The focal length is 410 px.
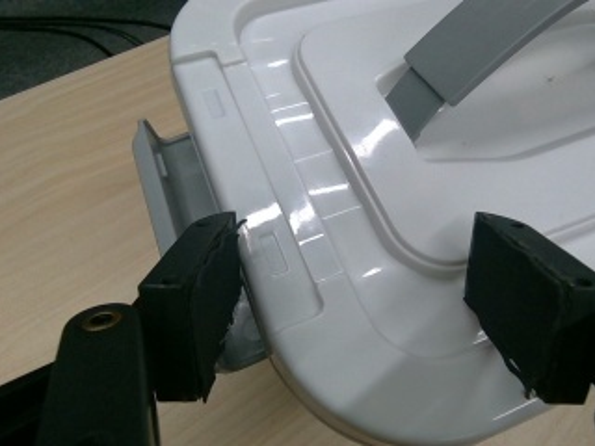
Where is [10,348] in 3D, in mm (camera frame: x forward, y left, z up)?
(218, 150, -66)

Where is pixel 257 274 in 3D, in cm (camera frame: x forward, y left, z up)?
(9.3, 0.9, -1.2)

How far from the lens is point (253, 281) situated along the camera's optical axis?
93 millimetres

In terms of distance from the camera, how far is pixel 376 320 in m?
0.092

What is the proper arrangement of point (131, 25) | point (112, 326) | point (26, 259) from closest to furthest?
point (112, 326)
point (26, 259)
point (131, 25)

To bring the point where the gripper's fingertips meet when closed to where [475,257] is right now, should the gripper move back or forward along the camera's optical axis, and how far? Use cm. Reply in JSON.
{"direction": "back", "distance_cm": 2.3}

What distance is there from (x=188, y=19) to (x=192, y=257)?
0.103 meters

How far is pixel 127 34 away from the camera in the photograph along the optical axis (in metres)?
1.264

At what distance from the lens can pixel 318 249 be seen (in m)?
0.096

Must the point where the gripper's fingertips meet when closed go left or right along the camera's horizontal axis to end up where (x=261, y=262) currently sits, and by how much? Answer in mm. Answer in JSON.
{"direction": "left", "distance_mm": 24}

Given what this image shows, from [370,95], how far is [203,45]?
58 mm

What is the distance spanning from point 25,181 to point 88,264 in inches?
3.06

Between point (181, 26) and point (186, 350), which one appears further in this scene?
point (181, 26)

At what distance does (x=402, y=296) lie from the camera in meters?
0.095

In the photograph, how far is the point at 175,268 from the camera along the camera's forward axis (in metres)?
0.073

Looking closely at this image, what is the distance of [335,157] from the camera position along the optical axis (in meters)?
0.123

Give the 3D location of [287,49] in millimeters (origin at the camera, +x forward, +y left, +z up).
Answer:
(149, 4, 64)

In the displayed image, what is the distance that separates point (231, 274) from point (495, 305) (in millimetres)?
57

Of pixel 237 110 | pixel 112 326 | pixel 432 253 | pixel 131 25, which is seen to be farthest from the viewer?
pixel 131 25

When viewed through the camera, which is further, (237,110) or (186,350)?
(237,110)

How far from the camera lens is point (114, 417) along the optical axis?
4.9 centimetres

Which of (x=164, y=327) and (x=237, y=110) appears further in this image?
(x=237, y=110)

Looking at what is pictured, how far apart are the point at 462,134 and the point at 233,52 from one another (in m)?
0.081

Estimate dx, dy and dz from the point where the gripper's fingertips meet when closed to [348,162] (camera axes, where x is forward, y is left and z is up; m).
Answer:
(0.005, 0.001, 0.025)

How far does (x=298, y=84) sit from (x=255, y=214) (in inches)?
2.44

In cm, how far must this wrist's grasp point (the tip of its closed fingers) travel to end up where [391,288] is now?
2.0

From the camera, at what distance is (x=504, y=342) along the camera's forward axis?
0.080 metres
